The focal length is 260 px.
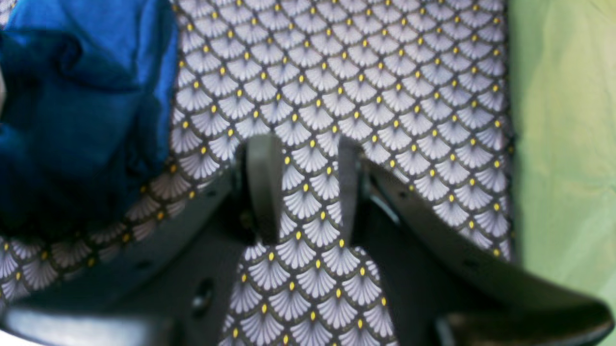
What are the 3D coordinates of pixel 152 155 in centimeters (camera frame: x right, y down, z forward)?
(-12.5, -1.4, 21.3)

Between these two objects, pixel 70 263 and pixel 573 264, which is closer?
pixel 70 263

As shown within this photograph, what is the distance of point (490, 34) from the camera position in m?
0.290

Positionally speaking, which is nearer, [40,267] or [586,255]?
[40,267]

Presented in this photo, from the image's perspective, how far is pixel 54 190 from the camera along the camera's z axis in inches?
7.68

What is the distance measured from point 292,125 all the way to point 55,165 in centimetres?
18.2

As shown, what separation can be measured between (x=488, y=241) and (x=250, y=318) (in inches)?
8.57

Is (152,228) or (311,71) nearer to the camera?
(152,228)

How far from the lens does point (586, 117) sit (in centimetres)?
27.3

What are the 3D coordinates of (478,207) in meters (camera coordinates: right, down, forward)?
(0.159, 0.032, 0.245)

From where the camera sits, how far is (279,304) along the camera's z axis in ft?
0.688

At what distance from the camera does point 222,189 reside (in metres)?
0.087

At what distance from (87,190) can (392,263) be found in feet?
0.744

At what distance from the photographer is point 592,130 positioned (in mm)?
271

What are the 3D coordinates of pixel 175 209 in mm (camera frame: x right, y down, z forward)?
(-107, 29, 214)

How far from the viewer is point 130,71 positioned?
22.4 cm

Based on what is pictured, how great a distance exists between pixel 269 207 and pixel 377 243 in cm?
3.7

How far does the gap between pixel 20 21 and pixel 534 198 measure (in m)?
0.485

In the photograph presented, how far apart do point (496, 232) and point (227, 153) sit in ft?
0.830

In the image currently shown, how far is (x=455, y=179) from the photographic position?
0.815 feet

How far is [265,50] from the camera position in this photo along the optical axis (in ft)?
0.835
